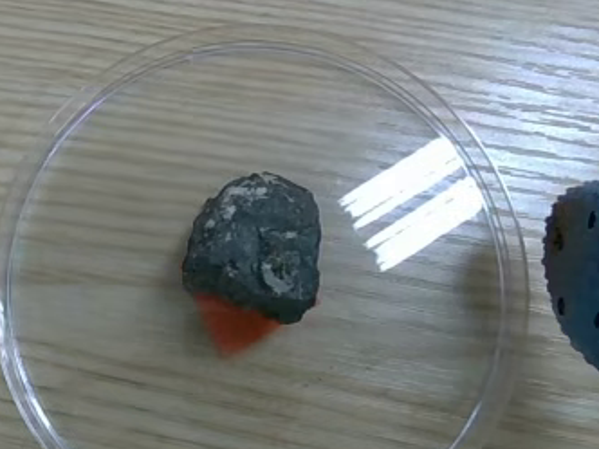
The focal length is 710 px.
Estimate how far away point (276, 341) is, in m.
0.130
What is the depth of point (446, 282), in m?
0.132
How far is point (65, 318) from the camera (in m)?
0.132
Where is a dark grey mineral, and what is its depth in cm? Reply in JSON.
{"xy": [255, 244], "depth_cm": 12.0}
